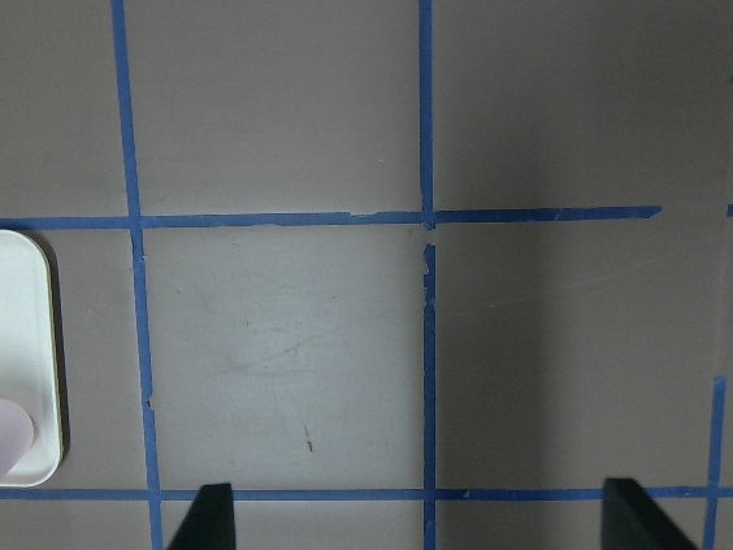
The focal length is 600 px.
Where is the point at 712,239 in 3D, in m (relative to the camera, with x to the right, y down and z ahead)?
(0.277, -0.028, 0.482)

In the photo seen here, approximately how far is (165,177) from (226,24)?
129mm

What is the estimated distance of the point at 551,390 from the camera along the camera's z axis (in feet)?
1.654

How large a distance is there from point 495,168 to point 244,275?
0.724 ft

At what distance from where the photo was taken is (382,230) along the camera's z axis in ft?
1.604

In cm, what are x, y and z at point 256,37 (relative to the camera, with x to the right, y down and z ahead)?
(-8.5, -18.5, 47.0)

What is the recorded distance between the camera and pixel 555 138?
47.4 cm

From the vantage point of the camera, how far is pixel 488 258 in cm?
48.9

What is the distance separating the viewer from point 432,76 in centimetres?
47.0

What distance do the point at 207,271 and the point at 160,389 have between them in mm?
112

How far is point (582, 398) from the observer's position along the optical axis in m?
0.504

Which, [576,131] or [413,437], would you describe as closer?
[576,131]

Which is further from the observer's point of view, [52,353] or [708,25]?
[52,353]

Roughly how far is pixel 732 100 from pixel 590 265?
165mm

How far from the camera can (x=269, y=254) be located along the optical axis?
49.5cm

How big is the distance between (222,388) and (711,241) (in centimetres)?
41.9

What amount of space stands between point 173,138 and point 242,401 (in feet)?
0.736

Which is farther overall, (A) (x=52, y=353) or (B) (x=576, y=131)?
(A) (x=52, y=353)

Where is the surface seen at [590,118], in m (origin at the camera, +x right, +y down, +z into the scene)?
(0.175, -0.122, 0.471)

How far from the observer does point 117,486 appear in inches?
20.86

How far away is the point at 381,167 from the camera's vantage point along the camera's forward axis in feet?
1.579
